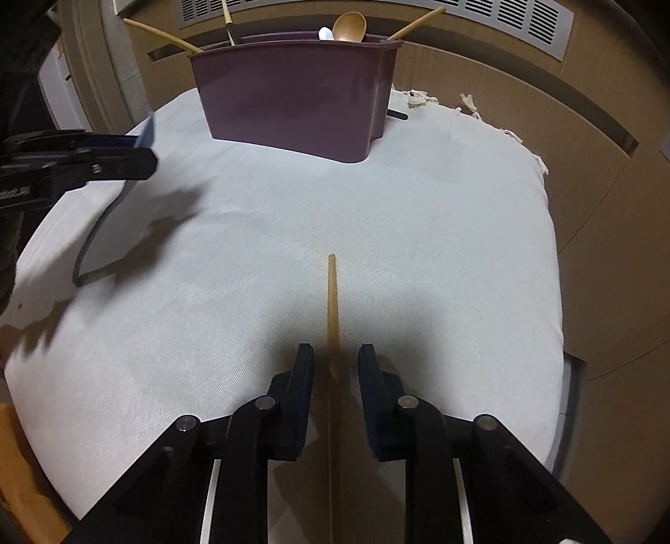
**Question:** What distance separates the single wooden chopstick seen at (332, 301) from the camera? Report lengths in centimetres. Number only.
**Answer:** 14.2

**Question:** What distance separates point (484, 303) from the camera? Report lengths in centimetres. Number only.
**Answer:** 14.1

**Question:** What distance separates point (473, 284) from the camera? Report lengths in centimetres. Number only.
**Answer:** 14.8

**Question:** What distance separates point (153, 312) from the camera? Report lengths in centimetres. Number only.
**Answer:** 13.5

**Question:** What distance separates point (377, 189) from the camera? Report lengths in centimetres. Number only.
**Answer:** 19.1

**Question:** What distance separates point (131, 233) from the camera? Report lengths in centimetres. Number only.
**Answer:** 17.0

